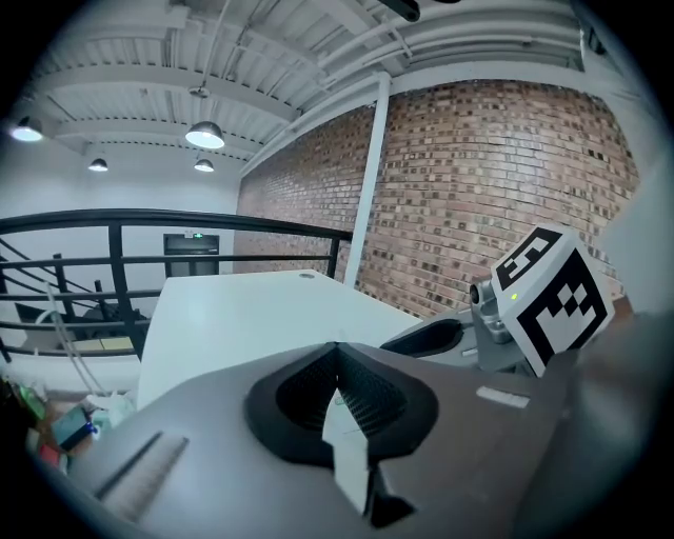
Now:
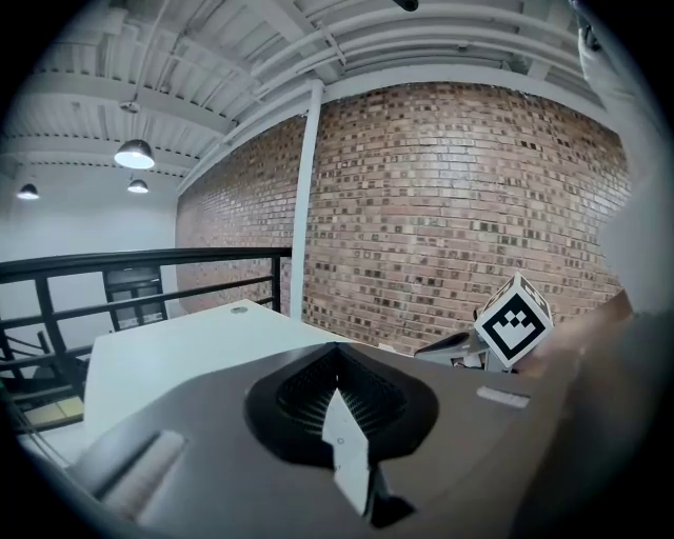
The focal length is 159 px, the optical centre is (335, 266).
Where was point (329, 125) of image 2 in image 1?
[396, 117]
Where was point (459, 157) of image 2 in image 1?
[527, 160]
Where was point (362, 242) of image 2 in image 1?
[424, 234]
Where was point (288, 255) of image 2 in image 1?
[347, 239]
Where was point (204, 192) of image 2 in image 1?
[268, 174]
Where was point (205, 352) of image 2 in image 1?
[280, 301]
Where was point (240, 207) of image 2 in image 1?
[303, 191]
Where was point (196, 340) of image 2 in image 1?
[270, 291]
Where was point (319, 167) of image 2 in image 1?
[386, 157]
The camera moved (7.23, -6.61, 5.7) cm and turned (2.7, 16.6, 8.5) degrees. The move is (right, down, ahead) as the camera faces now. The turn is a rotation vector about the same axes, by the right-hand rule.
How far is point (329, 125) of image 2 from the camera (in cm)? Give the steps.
Match in image 1: (396, 117)
Lens distortion: too large to triangulate
Depth ≈ 110.3 cm
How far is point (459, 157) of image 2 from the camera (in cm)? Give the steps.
Match in image 1: (527, 160)
Lens distortion: too large to triangulate
Depth ≈ 71.7 cm
